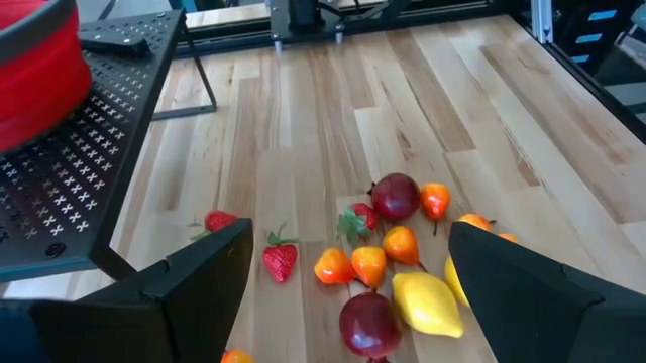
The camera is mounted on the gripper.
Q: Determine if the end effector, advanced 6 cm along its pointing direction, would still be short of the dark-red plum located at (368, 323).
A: Yep.
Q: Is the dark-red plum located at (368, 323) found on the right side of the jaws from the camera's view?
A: Yep.
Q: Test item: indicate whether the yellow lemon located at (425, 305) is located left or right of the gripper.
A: Right.
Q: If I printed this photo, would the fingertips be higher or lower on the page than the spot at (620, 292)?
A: Higher.
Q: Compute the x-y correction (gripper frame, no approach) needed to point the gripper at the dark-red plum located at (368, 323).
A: Right by 2.3 cm, then down by 12.6 cm.
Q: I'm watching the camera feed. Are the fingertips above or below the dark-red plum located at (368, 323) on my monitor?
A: Above.
